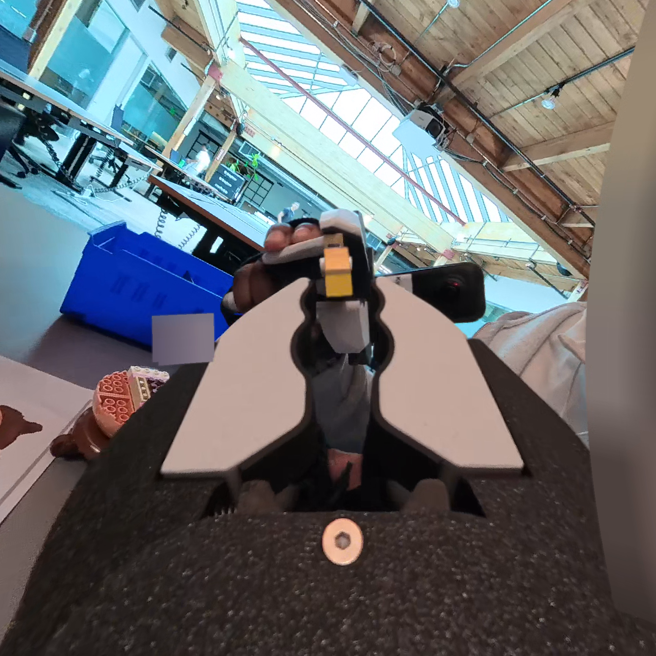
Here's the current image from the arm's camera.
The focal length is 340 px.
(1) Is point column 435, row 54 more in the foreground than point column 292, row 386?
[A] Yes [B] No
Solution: B
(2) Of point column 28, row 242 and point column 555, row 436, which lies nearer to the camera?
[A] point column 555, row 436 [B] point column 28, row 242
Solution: A
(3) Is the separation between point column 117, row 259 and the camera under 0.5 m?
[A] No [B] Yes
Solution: B
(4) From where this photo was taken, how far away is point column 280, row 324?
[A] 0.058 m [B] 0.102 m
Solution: B
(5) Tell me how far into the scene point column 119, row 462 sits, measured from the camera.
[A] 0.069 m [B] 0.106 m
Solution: A
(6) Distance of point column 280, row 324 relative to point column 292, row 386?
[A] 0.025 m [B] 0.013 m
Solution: A
